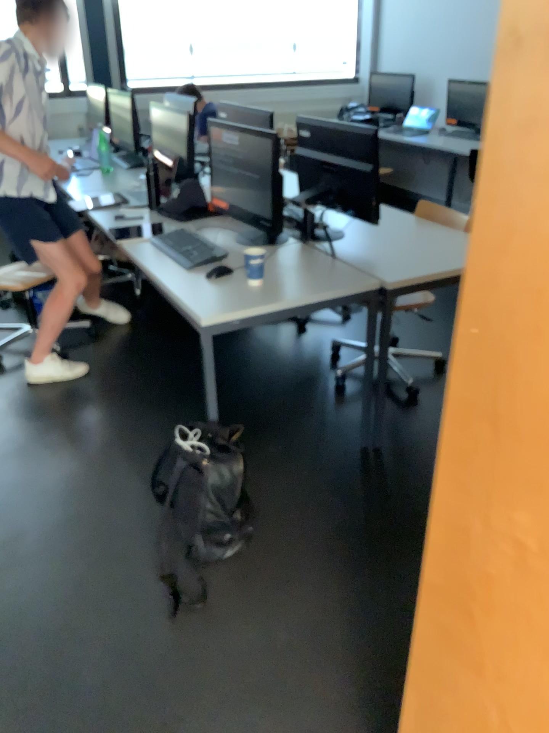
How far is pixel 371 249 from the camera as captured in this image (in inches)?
103

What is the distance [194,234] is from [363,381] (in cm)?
101

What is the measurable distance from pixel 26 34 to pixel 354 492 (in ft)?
7.37

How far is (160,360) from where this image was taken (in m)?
3.32

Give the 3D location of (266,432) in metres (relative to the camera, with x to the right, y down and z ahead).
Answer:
(-0.03, 0.32, 2.69)

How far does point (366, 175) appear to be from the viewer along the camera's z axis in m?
2.64

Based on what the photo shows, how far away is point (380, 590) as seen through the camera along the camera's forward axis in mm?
1916

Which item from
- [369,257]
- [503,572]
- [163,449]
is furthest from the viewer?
[369,257]

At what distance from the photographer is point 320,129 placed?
2.69 m

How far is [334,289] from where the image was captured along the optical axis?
224 cm

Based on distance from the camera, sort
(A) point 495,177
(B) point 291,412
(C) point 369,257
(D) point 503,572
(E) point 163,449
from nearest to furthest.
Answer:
1. (A) point 495,177
2. (D) point 503,572
3. (E) point 163,449
4. (C) point 369,257
5. (B) point 291,412

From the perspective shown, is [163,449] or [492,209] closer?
[492,209]

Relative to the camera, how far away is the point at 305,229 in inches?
106

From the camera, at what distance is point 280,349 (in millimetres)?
3416

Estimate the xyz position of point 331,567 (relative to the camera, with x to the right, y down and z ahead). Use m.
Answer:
(0.19, 0.67, 1.99)

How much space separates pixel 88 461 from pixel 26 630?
2.69 ft

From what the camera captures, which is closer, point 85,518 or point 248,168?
point 85,518

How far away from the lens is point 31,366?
310cm

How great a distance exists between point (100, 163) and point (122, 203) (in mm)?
817

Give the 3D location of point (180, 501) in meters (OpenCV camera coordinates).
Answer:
(-0.30, 0.45, 1.96)

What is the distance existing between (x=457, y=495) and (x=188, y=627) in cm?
127

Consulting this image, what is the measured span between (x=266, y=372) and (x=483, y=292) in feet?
8.33

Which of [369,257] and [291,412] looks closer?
[369,257]
